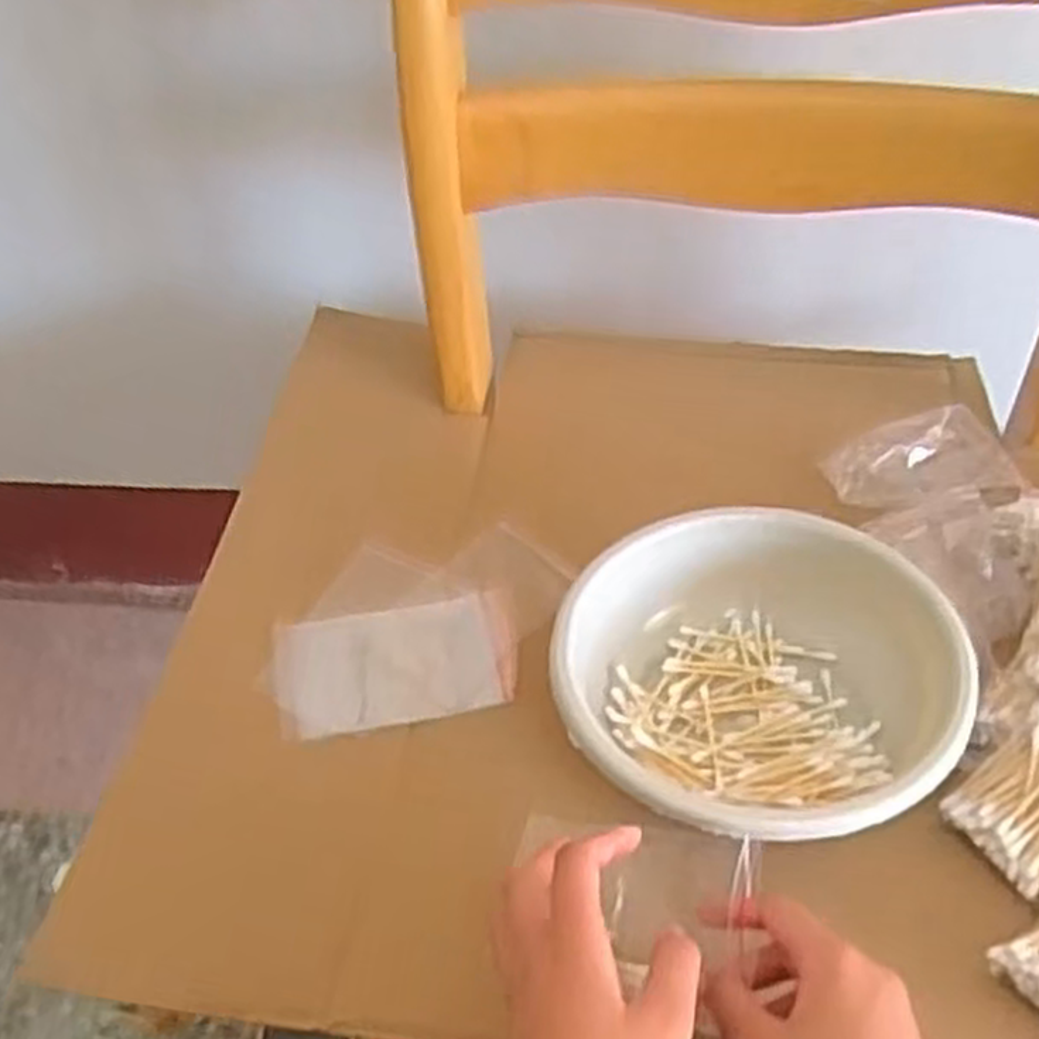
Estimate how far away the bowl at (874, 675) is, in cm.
53.4
